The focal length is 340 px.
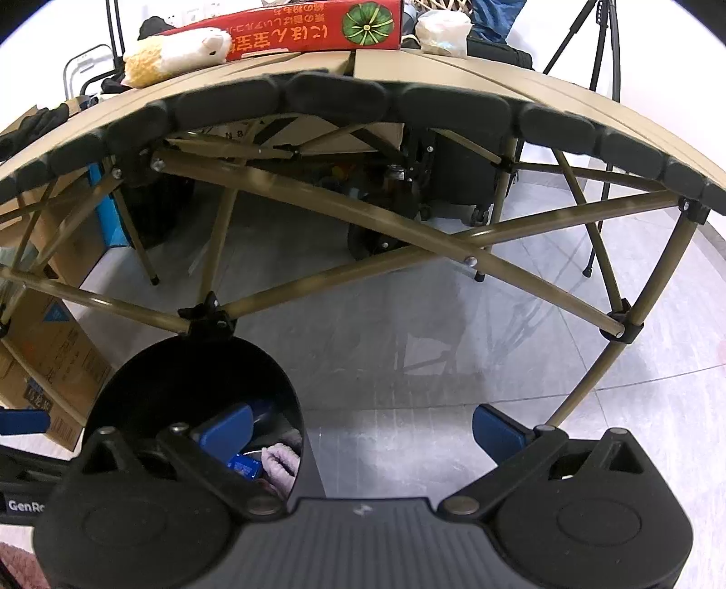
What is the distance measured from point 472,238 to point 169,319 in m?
0.243

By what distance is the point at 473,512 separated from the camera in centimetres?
5.4

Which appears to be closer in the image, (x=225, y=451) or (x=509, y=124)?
(x=509, y=124)

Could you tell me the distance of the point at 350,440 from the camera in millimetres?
516

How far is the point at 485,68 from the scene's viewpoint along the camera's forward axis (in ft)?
0.535

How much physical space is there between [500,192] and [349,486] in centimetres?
58.8

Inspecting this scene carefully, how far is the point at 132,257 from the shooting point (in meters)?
0.846

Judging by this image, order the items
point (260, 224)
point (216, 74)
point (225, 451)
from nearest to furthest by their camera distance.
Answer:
point (225, 451), point (216, 74), point (260, 224)

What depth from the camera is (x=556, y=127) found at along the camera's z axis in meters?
0.069

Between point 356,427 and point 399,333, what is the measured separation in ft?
0.712

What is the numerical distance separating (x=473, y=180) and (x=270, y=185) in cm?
77.2

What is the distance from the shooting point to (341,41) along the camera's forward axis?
288 millimetres

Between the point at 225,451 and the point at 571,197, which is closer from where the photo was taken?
the point at 225,451

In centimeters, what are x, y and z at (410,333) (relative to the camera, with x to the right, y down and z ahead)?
(8.9, 1.3, 66.4)

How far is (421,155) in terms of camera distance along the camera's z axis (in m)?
0.596

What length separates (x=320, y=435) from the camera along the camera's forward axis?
52.2 centimetres

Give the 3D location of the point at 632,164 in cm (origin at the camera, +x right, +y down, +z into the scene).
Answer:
(8.5, -5.2, 7.2)

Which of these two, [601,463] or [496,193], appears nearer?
[601,463]

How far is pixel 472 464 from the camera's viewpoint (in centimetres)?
48.6

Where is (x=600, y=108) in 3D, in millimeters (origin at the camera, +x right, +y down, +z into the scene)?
(126, -118, 119)

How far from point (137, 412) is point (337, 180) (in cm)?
95.1

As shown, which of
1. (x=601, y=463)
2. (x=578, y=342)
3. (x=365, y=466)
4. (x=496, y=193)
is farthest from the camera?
(x=578, y=342)

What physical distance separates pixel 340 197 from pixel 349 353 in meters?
0.471
